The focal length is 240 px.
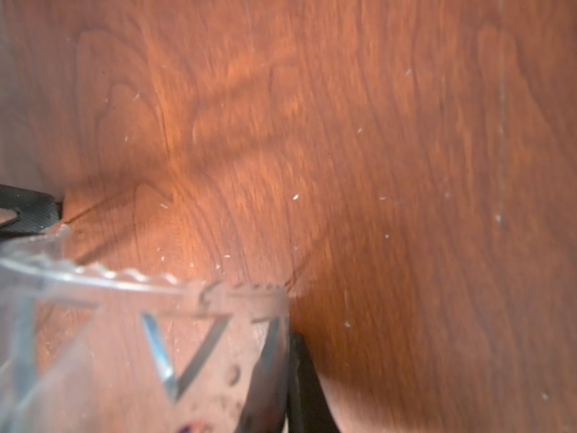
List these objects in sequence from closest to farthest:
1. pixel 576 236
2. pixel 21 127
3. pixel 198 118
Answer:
1. pixel 576 236
2. pixel 198 118
3. pixel 21 127

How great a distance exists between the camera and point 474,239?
0.07 metres

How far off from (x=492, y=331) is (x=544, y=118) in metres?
0.06

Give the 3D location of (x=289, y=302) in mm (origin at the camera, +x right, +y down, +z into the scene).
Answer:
(0, 31, 94)

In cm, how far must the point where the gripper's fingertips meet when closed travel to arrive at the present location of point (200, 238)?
5.7

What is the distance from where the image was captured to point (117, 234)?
118mm

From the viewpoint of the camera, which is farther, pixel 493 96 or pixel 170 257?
pixel 170 257

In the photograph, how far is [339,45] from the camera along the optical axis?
81 millimetres

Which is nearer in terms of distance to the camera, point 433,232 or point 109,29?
point 433,232

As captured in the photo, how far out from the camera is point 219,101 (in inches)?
3.78

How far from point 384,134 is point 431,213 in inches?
1.11

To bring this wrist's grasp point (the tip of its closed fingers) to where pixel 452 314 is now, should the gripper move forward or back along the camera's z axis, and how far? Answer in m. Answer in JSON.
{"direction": "back", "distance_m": 0.017}

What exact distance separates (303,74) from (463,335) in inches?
3.83

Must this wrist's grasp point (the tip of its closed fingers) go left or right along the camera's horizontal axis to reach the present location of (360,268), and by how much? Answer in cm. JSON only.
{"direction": "right", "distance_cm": 2.4}

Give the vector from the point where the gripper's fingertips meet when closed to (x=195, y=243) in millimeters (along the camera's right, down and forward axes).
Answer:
(-41, -39, 9)

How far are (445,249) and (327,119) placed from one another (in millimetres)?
56

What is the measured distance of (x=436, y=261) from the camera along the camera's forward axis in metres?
0.08

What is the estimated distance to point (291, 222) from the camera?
0.299ft

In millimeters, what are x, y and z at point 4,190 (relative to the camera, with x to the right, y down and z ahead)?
(-143, -12, 123)

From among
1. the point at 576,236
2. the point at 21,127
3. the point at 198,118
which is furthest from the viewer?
the point at 21,127

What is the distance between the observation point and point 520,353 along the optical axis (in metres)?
0.07

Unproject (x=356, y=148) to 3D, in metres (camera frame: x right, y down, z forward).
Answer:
(0.023, -0.022, 0.082)

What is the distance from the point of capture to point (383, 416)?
87 millimetres

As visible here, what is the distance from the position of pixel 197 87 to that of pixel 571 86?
0.12 meters

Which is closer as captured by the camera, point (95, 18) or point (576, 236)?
point (576, 236)

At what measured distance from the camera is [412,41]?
7.5 cm
